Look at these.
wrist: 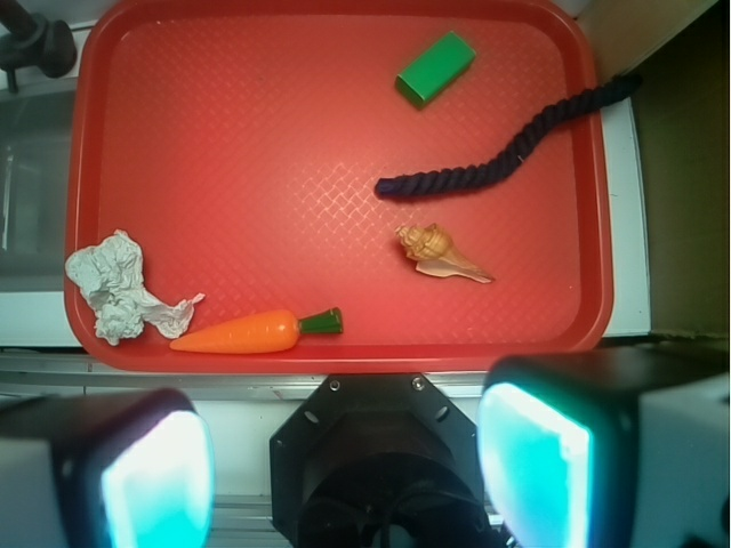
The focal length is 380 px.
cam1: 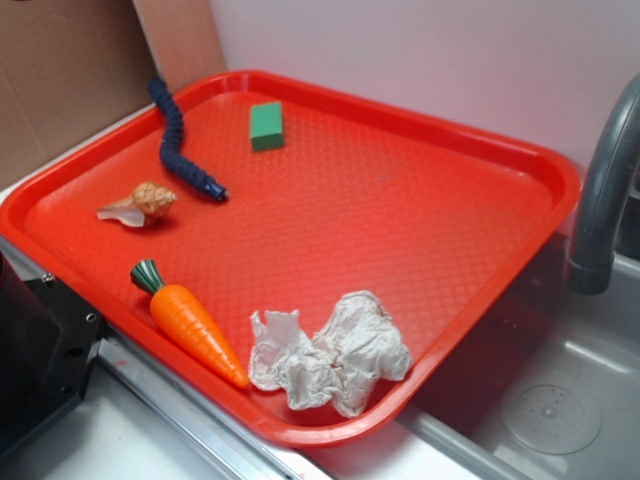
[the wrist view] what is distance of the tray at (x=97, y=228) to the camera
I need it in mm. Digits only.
280
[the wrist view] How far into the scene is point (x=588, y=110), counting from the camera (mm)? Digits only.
275
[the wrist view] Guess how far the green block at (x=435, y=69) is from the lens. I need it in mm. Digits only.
282
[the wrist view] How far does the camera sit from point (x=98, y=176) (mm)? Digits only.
282
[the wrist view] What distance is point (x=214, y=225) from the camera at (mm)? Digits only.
283
